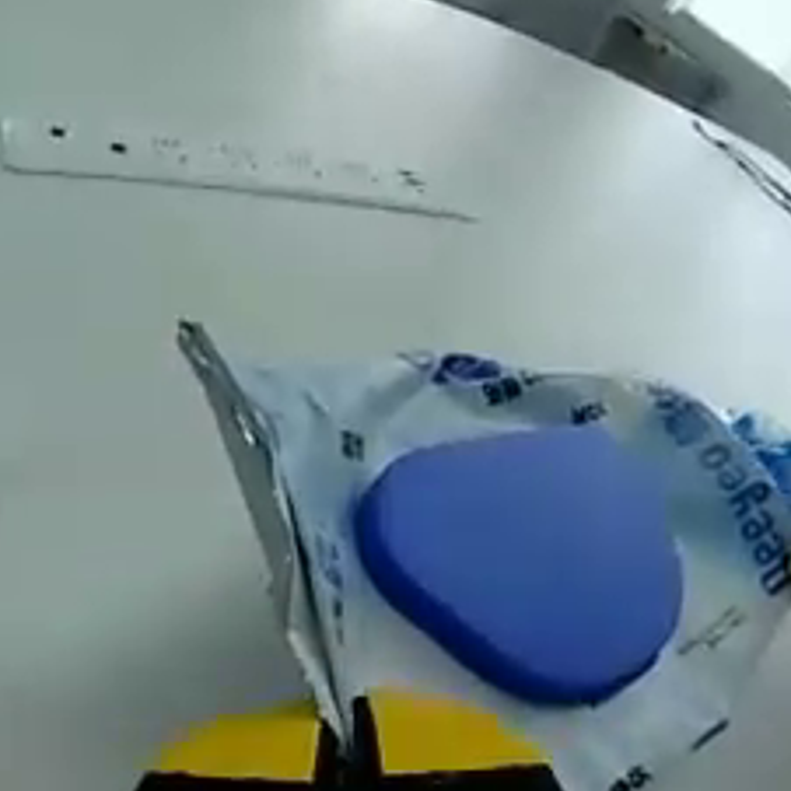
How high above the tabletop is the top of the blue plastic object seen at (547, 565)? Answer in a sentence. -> The top of the blue plastic object seen at (547, 565) is 8.6 centimeters above the tabletop.
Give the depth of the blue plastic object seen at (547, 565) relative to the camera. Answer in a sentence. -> The blue plastic object seen at (547, 565) appears at a camera distance of 15.6 centimeters.
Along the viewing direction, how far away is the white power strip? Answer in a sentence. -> The white power strip is at a depth of 32.9 centimeters.
